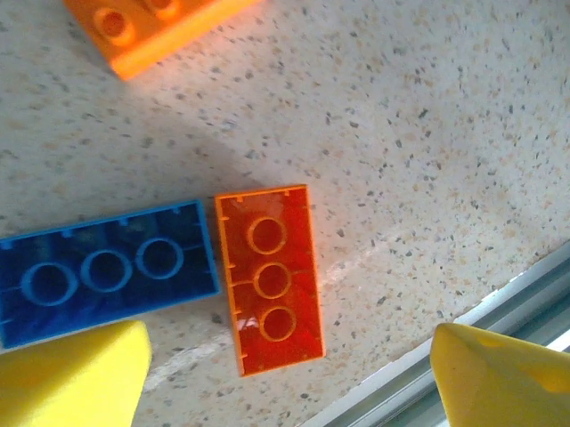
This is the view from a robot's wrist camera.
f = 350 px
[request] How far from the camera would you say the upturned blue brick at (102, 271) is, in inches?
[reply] About 4.5 inches
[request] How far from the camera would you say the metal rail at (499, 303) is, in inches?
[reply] About 6.9 inches
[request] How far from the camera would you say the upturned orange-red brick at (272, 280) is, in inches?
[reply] About 4.9 inches
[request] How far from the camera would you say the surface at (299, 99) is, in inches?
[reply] About 5.4 inches
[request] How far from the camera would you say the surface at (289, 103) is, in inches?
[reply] About 5.4 inches
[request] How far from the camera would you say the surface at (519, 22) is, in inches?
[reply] About 6.3 inches
